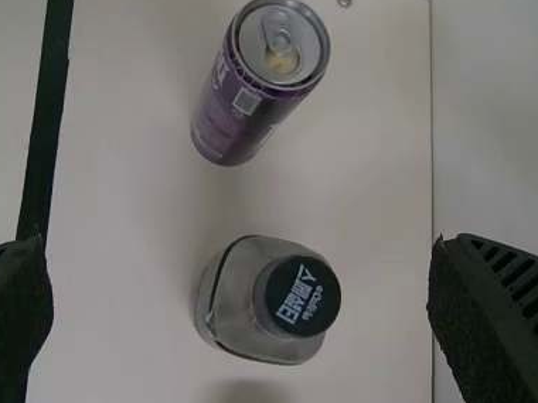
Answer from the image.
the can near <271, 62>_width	5.1 centimetres
